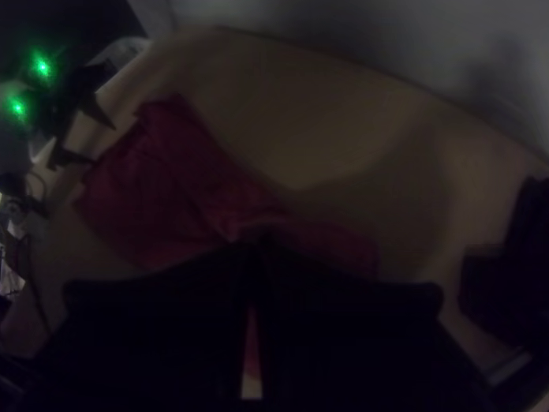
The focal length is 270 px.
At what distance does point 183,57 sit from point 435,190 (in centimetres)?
64.4

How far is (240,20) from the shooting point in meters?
0.70

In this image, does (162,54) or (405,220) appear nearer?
(405,220)

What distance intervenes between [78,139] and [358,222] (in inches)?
26.50

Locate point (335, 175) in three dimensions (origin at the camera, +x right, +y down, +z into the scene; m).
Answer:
(0.083, -0.040, 0.359)

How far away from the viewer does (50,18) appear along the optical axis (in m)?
0.83

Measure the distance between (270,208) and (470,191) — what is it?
28.1 cm

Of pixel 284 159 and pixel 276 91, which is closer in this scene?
pixel 284 159

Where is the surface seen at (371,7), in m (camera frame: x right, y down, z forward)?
(0.208, -0.390, 0.412)

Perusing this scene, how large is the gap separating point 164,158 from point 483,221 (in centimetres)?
49.7

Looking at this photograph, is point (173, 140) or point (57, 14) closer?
point (173, 140)

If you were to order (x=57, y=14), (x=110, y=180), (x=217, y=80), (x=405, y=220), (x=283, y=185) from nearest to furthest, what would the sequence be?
(x=405, y=220), (x=283, y=185), (x=110, y=180), (x=217, y=80), (x=57, y=14)

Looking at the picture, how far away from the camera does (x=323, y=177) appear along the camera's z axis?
36.2cm

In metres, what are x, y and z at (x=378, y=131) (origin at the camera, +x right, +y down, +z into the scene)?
(0.157, -0.108, 0.375)

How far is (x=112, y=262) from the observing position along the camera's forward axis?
14.49 inches

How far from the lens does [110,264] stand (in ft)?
1.21

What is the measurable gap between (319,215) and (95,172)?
0.44m

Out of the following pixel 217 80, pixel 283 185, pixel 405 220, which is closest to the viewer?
pixel 405 220

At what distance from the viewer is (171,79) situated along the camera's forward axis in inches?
21.93

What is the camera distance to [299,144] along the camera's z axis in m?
0.40

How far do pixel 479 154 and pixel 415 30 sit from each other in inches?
10.74

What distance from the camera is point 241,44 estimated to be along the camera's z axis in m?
0.56

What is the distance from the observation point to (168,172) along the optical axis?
0.41m
